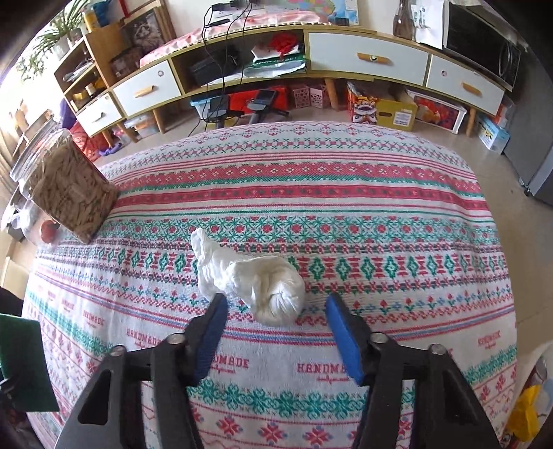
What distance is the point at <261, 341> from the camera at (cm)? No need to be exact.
Roughly 12cm
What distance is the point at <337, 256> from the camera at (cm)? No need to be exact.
Roughly 14cm
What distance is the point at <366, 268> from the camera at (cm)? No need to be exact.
Roughly 13cm
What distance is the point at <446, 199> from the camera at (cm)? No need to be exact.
Roughly 15cm
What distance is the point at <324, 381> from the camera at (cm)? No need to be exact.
Roughly 10cm
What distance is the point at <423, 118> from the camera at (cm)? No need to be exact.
Roughly 69cm
